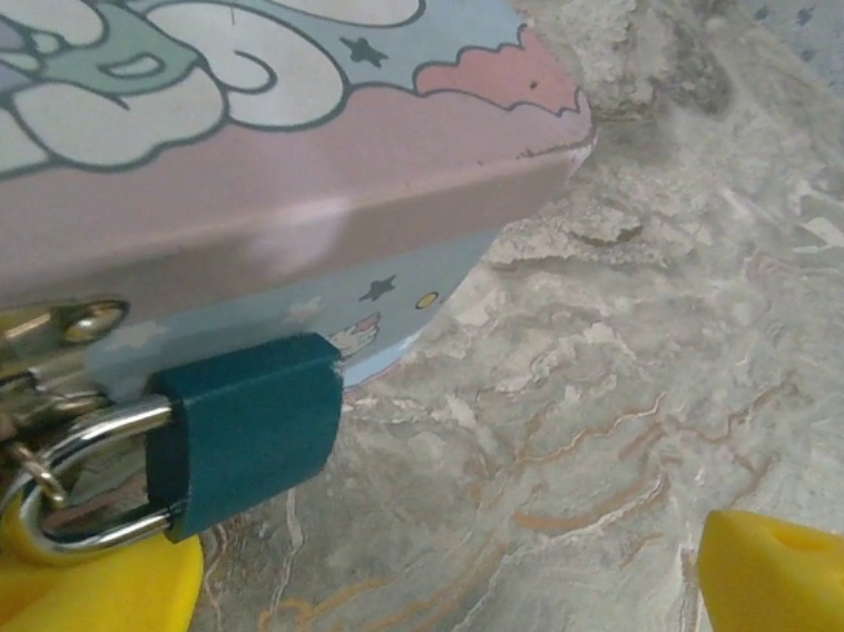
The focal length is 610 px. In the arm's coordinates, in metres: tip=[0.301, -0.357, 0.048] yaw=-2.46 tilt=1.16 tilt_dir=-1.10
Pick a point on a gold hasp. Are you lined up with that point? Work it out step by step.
Gold hasp: pixel (31, 335)
Where the gripper would land, going straight down: (379, 592)
Gap right in the picture: about -0.055 m
Gap up in the picture: about -0.001 m
Picture right, in the arm's axes = (cos(yaw), sin(yaw)) = (cos(-2.46), sin(-2.46)) = (-0.777, -0.630)
Picture up, in the arm's axes = (-sin(yaw), cos(yaw)) = (0.630, -0.777)
Move = gap right * picture right + gap up * picture up = -0.055 * (-0.777, -0.630) + (-0.001) * (0.630, -0.777) = (0.042, 0.035) m
Goal = tip + move = (0.301, -0.357) + (0.042, 0.035) = (0.343, -0.322) m
Distance to move = sqrt(0.042^2 + 0.035^2) = 0.055 m
Lined up (within 0.02 m)? 0.055 >= 0.02, so no
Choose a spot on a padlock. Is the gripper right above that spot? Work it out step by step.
Padlock: pixel (247, 429)
Where the gripper would land, going straight down: (379, 592)
Gap right in the picture: about -0.035 m
Gap up in the picture: about 0.005 m
Picture right, in the arm's axes = (cos(yaw), sin(yaw)) = (cos(-2.46), sin(-2.46)) = (-0.777, -0.630)
Picture up, in the arm's axes = (-sin(yaw), cos(yaw)) = (0.630, -0.777)
Move = gap right * picture right + gap up * picture up = -0.035 * (-0.777, -0.630) + 0.005 * (0.630, -0.777) = (0.030, 0.018) m
Goal = tip + move = (0.301, -0.357) + (0.030, 0.018) = (0.331, -0.339) m
Distance to move = sqrt(0.030^2 + 0.018^2) = 0.035 m
Lined up (within 0.02 m)? 0.035 >= 0.02, so no
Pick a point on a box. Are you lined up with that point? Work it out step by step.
Box: pixel (247, 150)
Where the gripper would land, going straight down: (379, 592)
Gap right in the picture: about -0.043 m
Gap up in the picture: about 0.019 m
Picture right, in the arm's axes = (cos(yaw), sin(yaw)) = (cos(-2.46), sin(-2.46)) = (-0.777, -0.630)
Picture up, in the arm's axes = (-sin(yaw), cos(yaw)) = (0.630, -0.777)
Move = gap right * picture right + gap up * picture up = -0.043 * (-0.777, -0.630) + 0.019 * (0.630, -0.777) = (0.045, 0.012) m
Goal = tip + move = (0.301, -0.357) + (0.045, 0.012) = (0.346, -0.345) m
Distance to move = sqrt(0.045^2 + 0.012^2) = 0.047 m
Lined up (within 0.02 m)? 0.047 >= 0.02, so no
